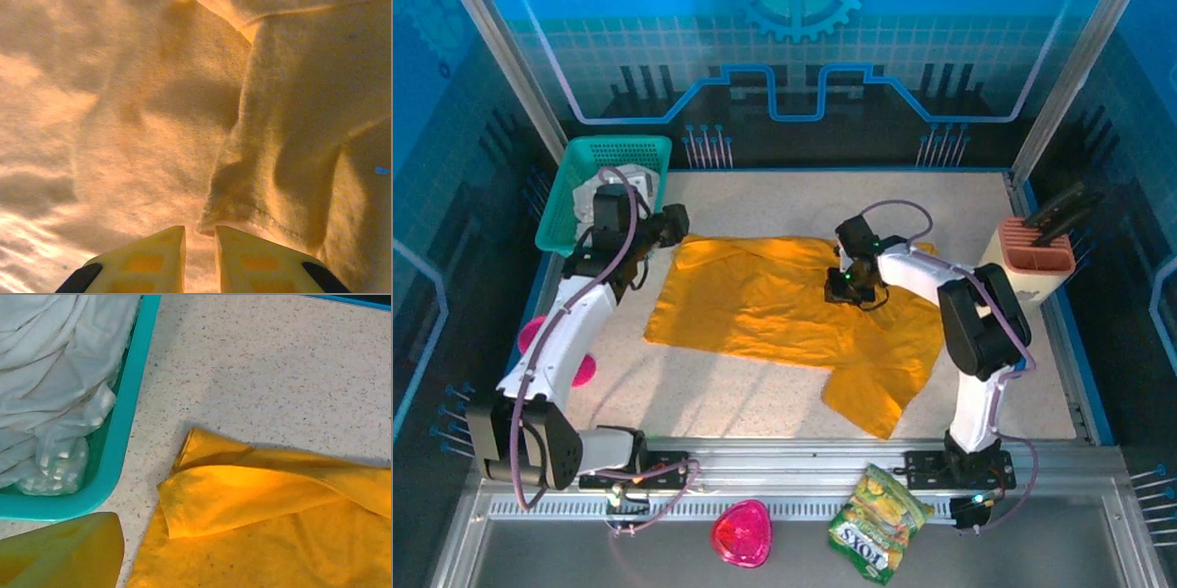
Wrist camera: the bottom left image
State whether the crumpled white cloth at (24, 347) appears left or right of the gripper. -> left
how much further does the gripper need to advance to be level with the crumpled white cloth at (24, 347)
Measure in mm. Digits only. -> 256
